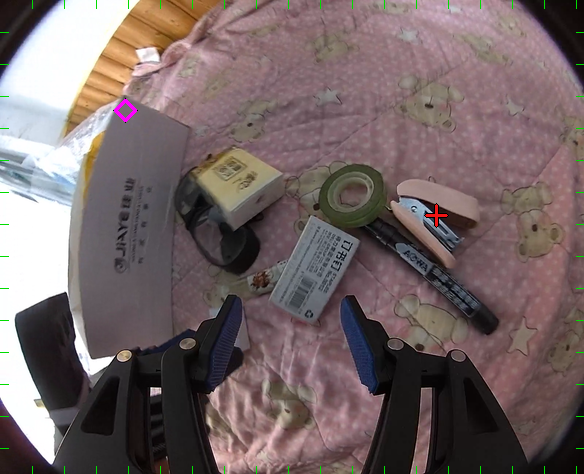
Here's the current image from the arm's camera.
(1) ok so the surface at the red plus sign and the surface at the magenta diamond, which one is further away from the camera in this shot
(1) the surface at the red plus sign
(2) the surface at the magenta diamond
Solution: (2)
